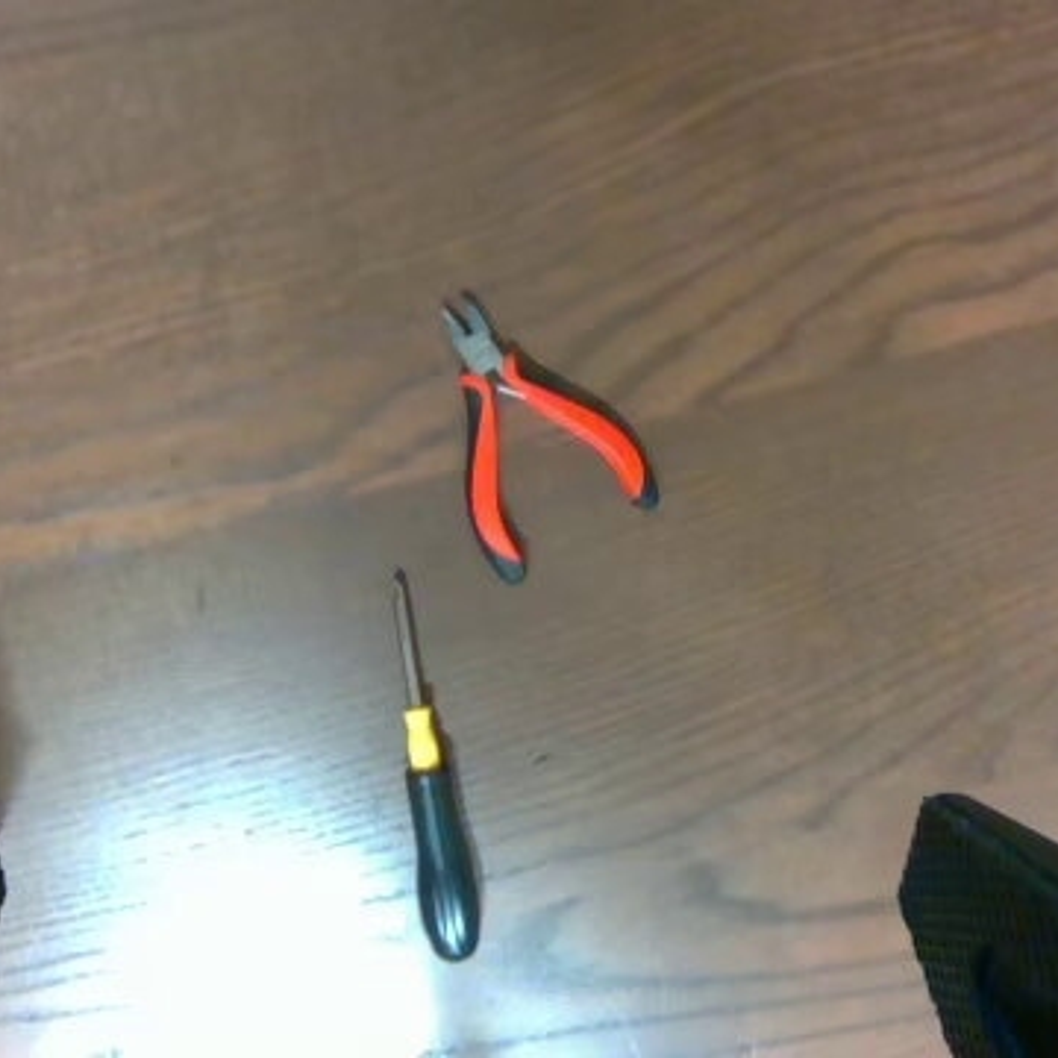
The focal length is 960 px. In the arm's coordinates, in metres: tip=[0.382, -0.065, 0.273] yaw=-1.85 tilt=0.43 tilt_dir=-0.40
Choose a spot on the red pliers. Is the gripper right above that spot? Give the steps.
Red pliers: pixel (495, 371)
Where the gripper would land: (407, 612)
Offset right in the image ≈ 0.032 m
Offset up in the image ≈ 0.094 m
Image right, in the arm's axes = (cos(yaw), sin(yaw)) = (cos(-1.85), sin(-1.85)) = (-0.276, -0.961)
Image up, in the arm's axes = (-sin(yaw), cos(yaw)) = (0.961, -0.276)
Move = offset right * image right + offset up * image up = 0.032 * (-0.276, -0.961) + 0.094 * (0.961, -0.276) = (0.082, -0.057) m
New position = tip + move = (0.382, -0.065) + (0.082, -0.057) = (0.464, -0.122) m
Length of the move = sqrt(0.082^2 + (-0.057)^2) = 0.100 m
Lined up (within 0.02 m)? 0.100 >= 0.02, so no
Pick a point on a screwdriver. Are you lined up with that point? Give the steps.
Screwdriver: pixel (442, 847)
Where the gripper would land: (407, 612)
Offset right in the image ≈ 0.013 m
Offset up in the image ≈ -0.090 m
Image right, in the arm's axes = (cos(yaw), sin(yaw)) = (cos(-1.85), sin(-1.85)) = (-0.276, -0.961)
Image up, in the arm's axes = (-sin(yaw), cos(yaw)) = (0.961, -0.276)
Move = offset right * image right + offset up * image up = 0.013 * (-0.276, -0.961) + (-0.090) * (0.961, -0.276) = (-0.090, 0.012) m
New position = tip + move = (0.382, -0.065) + (-0.090, 0.012) = (0.292, -0.053) m
Length of the move = sqrt((-0.090)^2 + 0.012^2) = 0.091 m
Lined up (within 0.02 m)? 0.091 >= 0.02, so no
